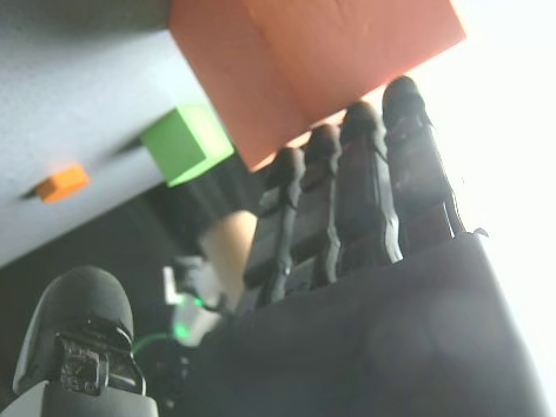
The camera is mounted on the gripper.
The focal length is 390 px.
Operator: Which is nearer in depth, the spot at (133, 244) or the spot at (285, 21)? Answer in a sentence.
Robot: It's the spot at (285, 21).
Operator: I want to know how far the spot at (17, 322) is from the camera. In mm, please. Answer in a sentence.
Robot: It's about 797 mm away.
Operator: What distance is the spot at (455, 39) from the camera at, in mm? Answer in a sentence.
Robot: The depth is 196 mm.
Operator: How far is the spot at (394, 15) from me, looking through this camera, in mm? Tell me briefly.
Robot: 186 mm or so.
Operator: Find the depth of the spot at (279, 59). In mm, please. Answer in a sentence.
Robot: It's roughly 171 mm from the lens.
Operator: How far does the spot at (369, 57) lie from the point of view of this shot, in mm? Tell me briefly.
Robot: Maybe 181 mm.
